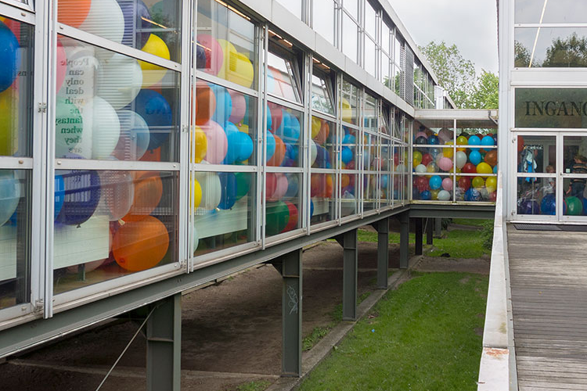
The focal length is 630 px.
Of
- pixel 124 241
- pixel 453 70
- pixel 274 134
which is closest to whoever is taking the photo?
pixel 124 241

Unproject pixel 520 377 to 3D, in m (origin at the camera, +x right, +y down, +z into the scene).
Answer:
(1.84, 1.47, 5.08)

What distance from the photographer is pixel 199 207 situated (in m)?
6.42

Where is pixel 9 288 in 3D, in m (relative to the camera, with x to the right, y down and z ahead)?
(-1.73, 0.57, 3.96)

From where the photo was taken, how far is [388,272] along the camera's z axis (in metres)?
21.2

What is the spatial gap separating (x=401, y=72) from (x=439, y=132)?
8.60 feet

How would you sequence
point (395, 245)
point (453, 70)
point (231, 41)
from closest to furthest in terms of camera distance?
point (231, 41) → point (395, 245) → point (453, 70)

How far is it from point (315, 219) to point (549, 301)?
15.2ft

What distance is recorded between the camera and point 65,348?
12.3m

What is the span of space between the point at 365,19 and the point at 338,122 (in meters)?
3.93

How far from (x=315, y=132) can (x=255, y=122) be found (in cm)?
287

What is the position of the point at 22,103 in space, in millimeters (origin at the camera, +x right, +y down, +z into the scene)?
(-1678, -572, 3993)

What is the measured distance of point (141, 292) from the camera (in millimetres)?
5543

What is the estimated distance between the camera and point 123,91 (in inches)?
199

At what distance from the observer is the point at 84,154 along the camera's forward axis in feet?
15.1

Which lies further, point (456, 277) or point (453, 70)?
point (453, 70)

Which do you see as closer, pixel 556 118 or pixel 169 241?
pixel 169 241

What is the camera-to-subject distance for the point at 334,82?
11841 mm

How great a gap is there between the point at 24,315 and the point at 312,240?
7101 millimetres

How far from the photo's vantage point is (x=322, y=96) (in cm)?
1112

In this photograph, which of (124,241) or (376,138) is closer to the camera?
(124,241)

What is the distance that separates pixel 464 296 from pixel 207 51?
12149 millimetres

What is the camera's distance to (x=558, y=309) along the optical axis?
22.5 ft
